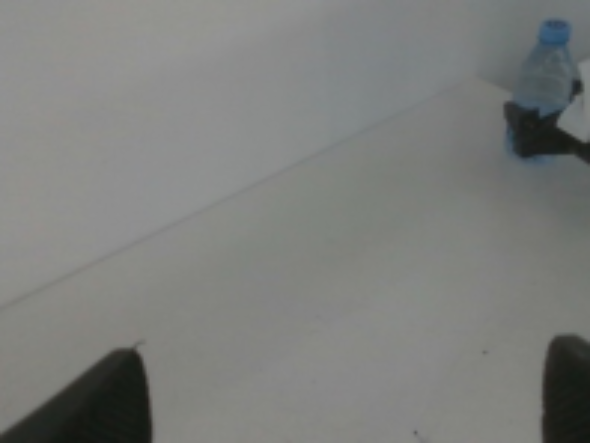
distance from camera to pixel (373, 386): 552 mm
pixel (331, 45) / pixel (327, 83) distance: 48 mm
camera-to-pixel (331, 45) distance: 745 mm
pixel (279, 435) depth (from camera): 529 mm
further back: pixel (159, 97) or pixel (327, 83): pixel (327, 83)
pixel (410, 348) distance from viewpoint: 578 mm
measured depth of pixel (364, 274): 655 mm
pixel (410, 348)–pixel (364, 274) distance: 103 mm
